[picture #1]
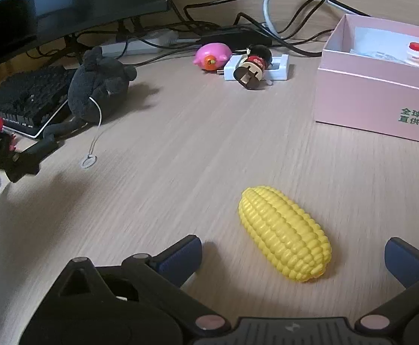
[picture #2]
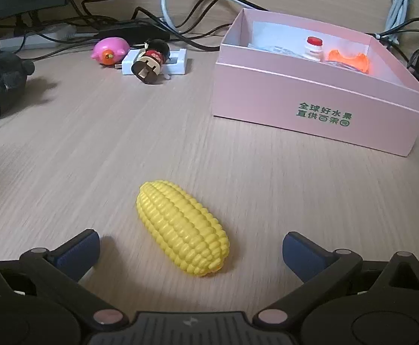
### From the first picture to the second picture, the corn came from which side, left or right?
Right

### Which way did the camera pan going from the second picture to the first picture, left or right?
Left

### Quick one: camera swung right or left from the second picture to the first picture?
Left

